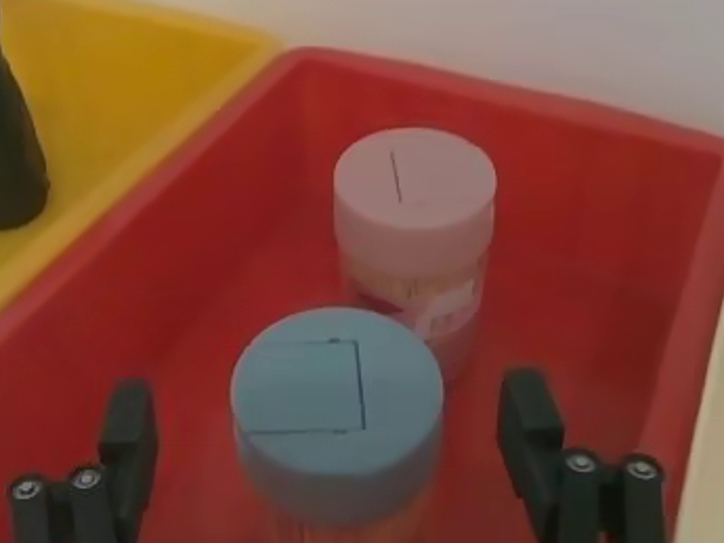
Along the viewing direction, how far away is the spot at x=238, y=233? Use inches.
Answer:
13.4 inches
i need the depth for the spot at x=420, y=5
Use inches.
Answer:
15.9 inches
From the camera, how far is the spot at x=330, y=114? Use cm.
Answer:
35.8 centimetres
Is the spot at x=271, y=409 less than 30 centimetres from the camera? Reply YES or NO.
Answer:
YES
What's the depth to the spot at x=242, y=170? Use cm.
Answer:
33.3 centimetres
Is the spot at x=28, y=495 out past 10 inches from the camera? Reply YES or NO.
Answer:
NO
